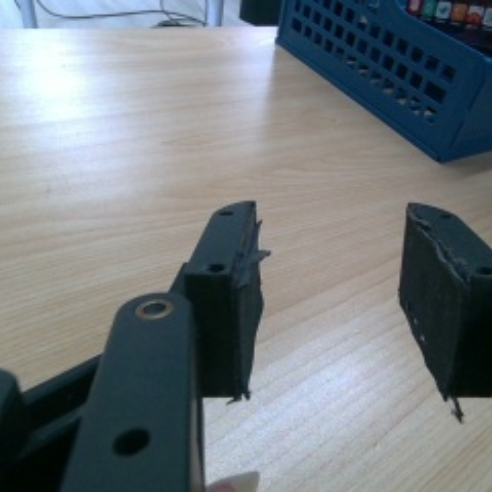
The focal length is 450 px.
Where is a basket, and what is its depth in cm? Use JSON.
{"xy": [468, 101], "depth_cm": 34.4}
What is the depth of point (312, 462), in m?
0.173
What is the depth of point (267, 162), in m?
0.320
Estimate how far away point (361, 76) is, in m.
0.418
